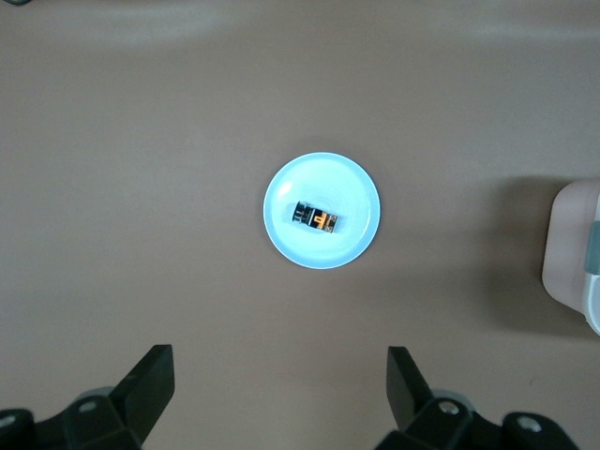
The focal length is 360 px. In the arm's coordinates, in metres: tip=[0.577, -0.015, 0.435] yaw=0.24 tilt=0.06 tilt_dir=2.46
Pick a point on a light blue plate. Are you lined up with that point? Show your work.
Light blue plate: at (328, 182)
Spot straight below the gripper: (307, 257)
Error right in the image ≈ 0.037 m
Error up in the image ≈ 0.121 m
Image right, in the arm's axes = (cos(yaw), sin(yaw)) = (cos(0.24), sin(0.24)) = (0.971, 0.238)
Image up, in the arm's axes = (-sin(yaw), cos(yaw)) = (-0.238, 0.971)
Move = error right × image right + error up × image up = 0.037 × (0.971, 0.238) + 0.121 × (-0.238, 0.971) = (0.007, 0.126) m
Target = tip + move = (0.577, -0.015) + (0.007, 0.126) = (0.584, 0.111) m
Length of the move = √(0.007² + 0.126²) = 0.126 m
Lined up (within 0.02 m)? 0.126 ≥ 0.02, so no
